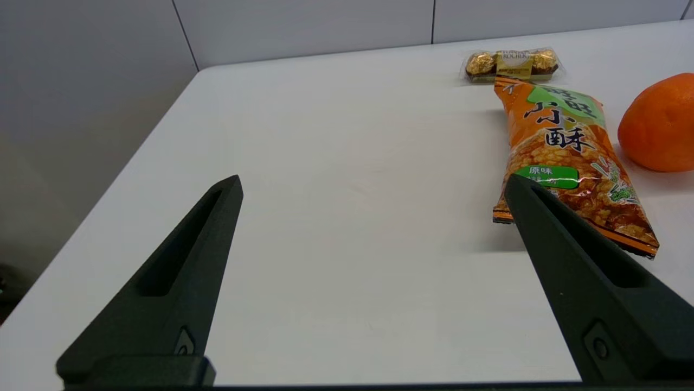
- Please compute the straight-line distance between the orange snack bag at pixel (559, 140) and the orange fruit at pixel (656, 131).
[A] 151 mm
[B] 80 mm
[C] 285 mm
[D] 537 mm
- [B] 80 mm
